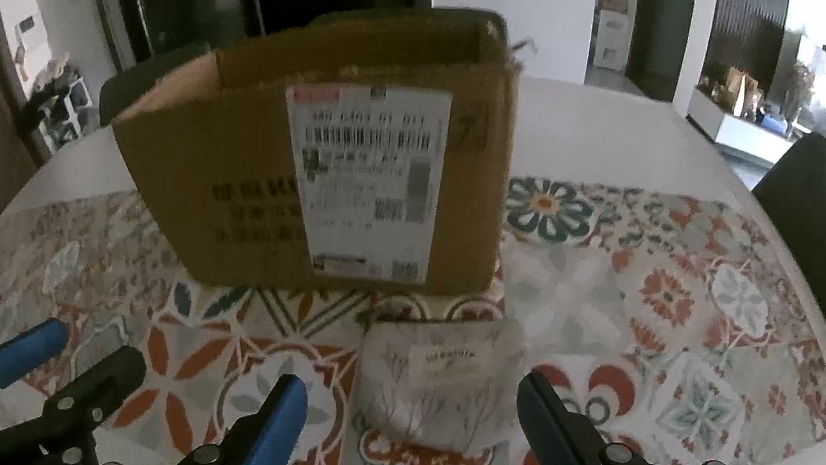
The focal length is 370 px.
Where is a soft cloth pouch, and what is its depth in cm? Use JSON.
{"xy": [442, 383], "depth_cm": 19.1}
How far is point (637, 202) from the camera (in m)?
0.313
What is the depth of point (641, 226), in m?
0.292
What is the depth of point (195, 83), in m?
0.234
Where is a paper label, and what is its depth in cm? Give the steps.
Position in the image: (370, 184)
Edges: (295, 174), (439, 188)
Size in the image = √((439 - 295)² + (188 - 174)²) = 145 px
Physical size ≈ 7.4 cm
Depth = focal length · physical size / size in the image = 370 · 7.4 / 145 = 18.9 cm
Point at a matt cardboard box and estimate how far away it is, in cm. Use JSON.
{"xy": [346, 154], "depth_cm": 17.0}
